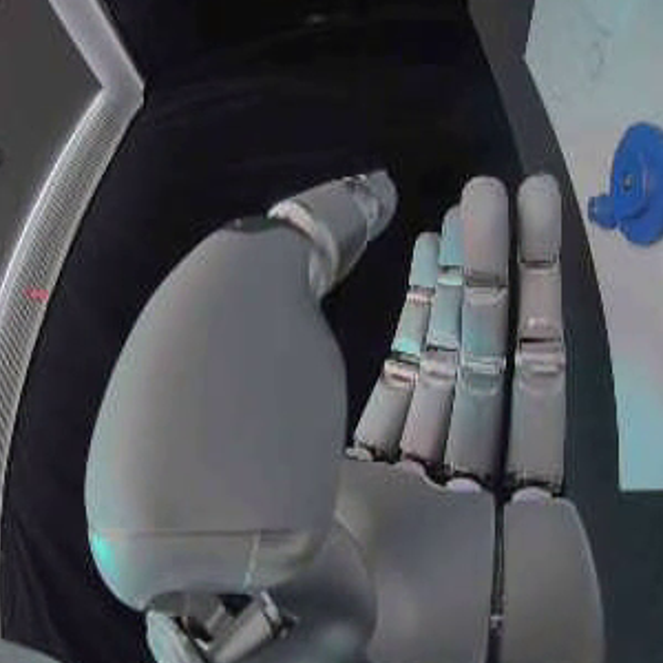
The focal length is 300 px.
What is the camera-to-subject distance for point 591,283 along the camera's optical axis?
0.681ft

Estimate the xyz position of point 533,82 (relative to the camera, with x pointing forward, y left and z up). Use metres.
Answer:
(0.274, -0.257, 0.244)

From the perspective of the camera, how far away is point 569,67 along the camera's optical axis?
0.626 feet

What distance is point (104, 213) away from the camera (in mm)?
889

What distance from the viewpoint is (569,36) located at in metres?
0.177

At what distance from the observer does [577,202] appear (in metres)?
0.217

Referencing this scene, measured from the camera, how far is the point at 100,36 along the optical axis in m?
0.817

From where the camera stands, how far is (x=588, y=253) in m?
0.207

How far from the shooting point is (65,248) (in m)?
0.866

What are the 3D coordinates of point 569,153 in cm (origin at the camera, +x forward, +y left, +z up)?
(22.1, -23.7, 13.4)

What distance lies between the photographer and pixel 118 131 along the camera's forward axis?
97.1 centimetres
